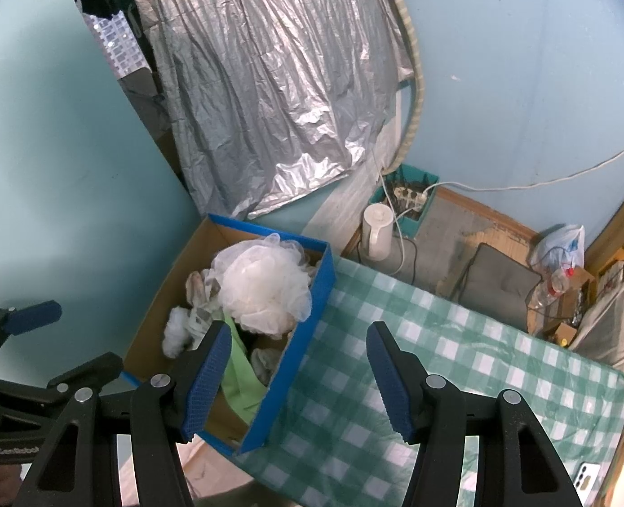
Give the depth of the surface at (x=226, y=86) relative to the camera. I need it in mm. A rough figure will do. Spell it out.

three hundred eighty millimetres

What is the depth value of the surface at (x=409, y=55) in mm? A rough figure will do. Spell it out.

eight hundred ten millimetres

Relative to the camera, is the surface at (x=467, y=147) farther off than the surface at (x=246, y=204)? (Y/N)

Y

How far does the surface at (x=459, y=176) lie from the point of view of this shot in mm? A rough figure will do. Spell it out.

one thousand two hundred thirteen millimetres

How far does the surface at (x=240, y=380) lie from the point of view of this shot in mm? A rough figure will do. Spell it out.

three hundred seventy-one millimetres

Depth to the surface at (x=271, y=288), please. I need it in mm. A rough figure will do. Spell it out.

three hundred thirty-two millimetres

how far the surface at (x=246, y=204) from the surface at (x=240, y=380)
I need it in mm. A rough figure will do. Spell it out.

three hundred forty-one millimetres

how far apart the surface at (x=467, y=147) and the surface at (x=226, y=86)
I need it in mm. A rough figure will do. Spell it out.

one thousand one hundred three millimetres

